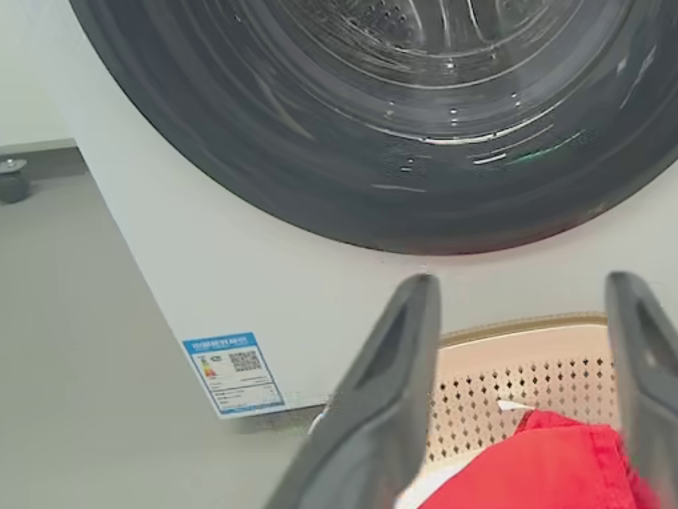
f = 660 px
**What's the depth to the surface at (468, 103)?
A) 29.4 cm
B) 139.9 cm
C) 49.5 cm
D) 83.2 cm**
C)

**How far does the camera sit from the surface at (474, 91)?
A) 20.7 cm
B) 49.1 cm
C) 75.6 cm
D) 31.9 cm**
B)

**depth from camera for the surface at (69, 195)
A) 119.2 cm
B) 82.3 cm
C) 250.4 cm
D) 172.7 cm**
A)

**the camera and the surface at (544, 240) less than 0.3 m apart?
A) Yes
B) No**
B)

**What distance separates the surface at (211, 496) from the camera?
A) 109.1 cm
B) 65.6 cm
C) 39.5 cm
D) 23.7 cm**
B)

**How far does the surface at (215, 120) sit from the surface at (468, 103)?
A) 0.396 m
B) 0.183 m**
B)

